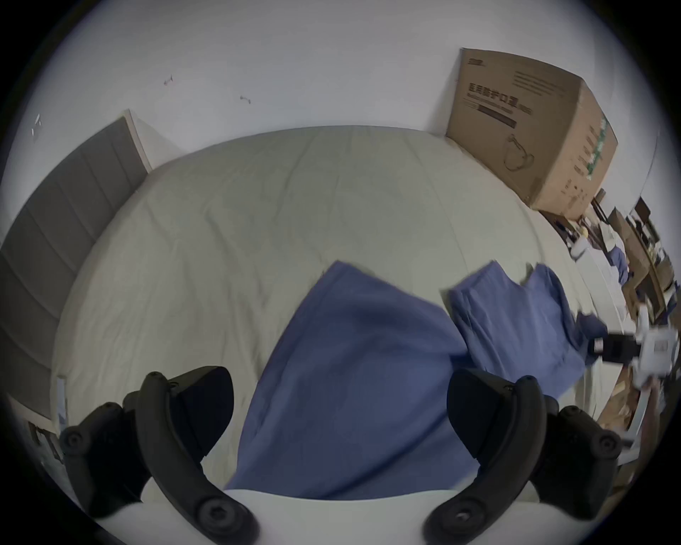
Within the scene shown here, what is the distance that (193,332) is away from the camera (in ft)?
0.68

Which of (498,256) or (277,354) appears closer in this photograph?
(277,354)

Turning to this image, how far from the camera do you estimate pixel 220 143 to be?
0.65 metres

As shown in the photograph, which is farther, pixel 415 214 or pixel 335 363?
pixel 415 214

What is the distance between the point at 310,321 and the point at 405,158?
0.53 metres

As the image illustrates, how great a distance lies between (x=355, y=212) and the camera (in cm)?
34.1

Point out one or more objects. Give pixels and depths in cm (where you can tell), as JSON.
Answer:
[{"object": "grey headboard", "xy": [54, 228]}, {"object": "blue cloth", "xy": [350, 369], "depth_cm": 19.0}]

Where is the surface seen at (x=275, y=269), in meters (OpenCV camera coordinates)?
(-0.089, -0.006, 0.266)

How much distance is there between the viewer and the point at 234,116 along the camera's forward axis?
0.61 m

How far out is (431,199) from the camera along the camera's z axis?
0.38 m

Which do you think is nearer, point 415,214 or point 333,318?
point 333,318

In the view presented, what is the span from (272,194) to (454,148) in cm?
75.0

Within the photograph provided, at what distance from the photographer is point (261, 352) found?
0.20m

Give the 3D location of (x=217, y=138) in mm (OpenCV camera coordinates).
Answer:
(-552, -606, 664)

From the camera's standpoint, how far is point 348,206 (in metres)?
0.35

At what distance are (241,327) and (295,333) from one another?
0.07 m

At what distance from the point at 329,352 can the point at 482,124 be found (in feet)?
3.13

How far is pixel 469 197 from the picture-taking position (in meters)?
0.40
